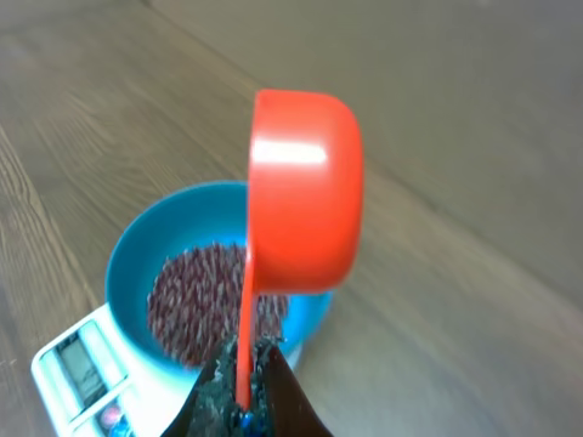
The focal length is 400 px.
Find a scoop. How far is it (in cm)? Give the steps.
Pixel: (306, 143)
Endpoints: (247, 249), (354, 255)
Apparent size = √((354 - 247)² + (255 - 249)²) = 107 px
Real size ≈ 2.8 cm
Depth = focal length · real size / apparent size = 400 · 2.8 / 107 = 10.5 cm
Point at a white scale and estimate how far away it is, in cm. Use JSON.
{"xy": [112, 396], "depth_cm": 31.2}
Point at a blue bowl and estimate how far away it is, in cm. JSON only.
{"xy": [196, 217], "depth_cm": 35.8}
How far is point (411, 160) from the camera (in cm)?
47.0
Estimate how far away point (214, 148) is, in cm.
54.5
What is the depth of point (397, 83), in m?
0.434
